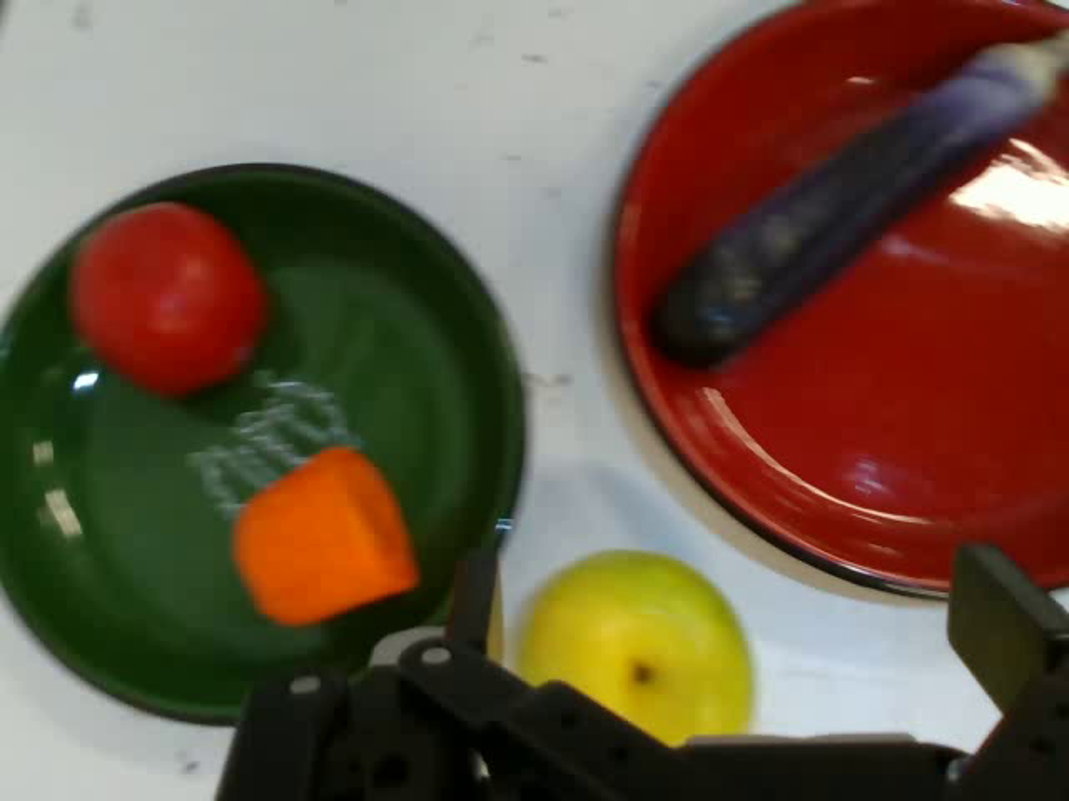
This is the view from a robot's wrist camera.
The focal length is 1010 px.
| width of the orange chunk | 6.5 cm. |
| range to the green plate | 40.1 cm. |
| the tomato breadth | 6.9 cm. |
